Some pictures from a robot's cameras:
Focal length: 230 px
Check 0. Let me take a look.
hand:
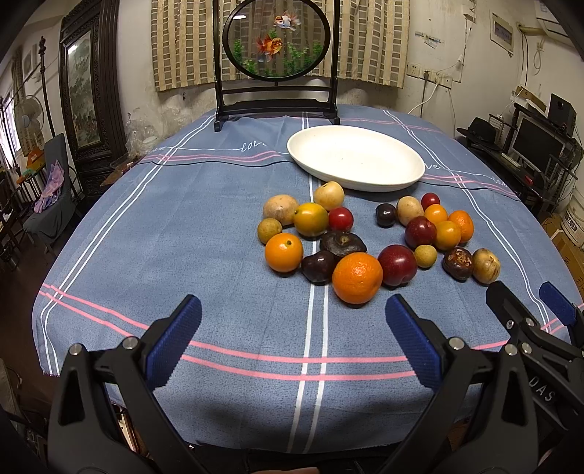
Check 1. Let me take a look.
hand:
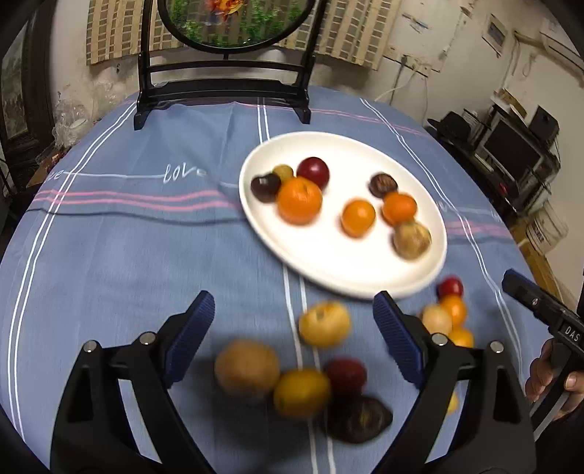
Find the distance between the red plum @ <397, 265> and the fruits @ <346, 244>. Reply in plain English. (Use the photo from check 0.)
Going straight from the red plum @ <397, 265> to the fruits @ <346, 244> covers 5.7 cm.
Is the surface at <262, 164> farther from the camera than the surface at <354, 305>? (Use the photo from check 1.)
yes
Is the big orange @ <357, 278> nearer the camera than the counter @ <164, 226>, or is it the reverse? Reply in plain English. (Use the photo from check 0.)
Out of the big orange @ <357, 278> and the counter @ <164, 226>, closest to the camera is the big orange.
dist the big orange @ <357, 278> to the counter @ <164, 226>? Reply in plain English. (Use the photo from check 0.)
The distance from the big orange @ <357, 278> to the counter @ <164, 226> is 24.8 cm.
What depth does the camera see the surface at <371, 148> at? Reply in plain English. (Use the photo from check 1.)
The surface at <371, 148> is at a depth of 31.9 cm.
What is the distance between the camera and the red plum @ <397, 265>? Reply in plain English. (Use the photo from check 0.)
Judging by eye, the red plum @ <397, 265> is 19.0 cm from the camera.
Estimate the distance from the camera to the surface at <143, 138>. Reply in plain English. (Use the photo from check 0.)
In camera coordinates, the surface at <143, 138> has a depth of 117.7 cm.
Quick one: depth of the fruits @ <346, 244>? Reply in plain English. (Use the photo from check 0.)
Judging by eye, the fruits @ <346, 244> are 22.3 cm from the camera.
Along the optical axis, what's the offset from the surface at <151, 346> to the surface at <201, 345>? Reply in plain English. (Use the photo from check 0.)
From the camera, the surface at <201, 345> is more distant than the surface at <151, 346> by 9.3 cm.
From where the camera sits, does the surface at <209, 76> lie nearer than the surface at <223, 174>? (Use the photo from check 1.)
no
